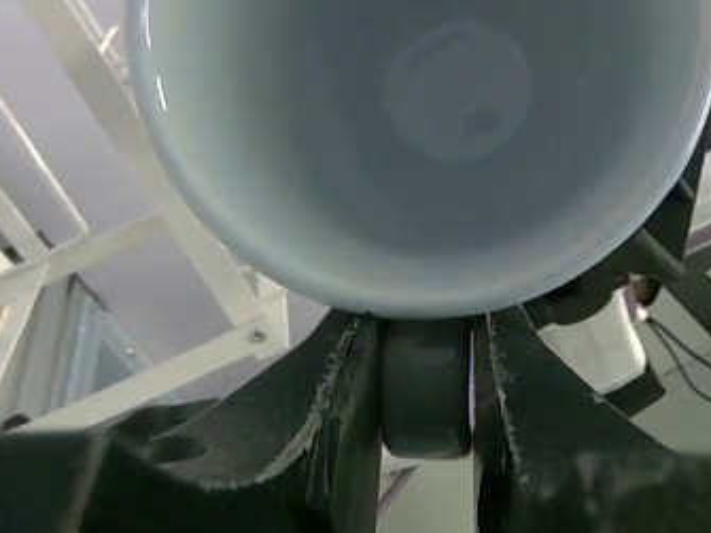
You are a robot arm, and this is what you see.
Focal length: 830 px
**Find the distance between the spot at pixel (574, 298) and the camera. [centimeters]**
36.0cm.

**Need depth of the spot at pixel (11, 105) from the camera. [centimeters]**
67.8cm.

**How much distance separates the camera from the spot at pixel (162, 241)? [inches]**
30.5in.

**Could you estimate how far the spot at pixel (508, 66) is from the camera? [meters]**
0.154m.

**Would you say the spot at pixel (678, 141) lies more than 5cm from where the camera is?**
Yes.

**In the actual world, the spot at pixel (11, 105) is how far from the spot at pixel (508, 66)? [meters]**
0.608m.

